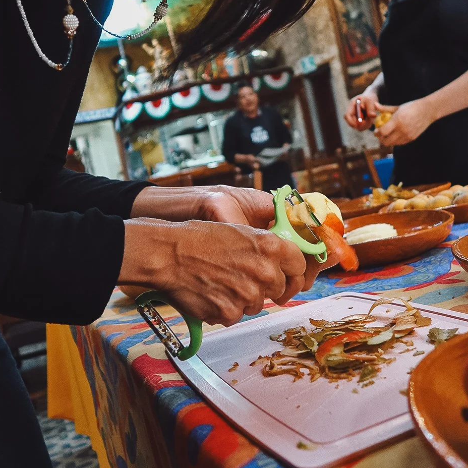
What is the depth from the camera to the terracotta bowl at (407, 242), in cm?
129.9
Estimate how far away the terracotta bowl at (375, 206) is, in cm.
192.5
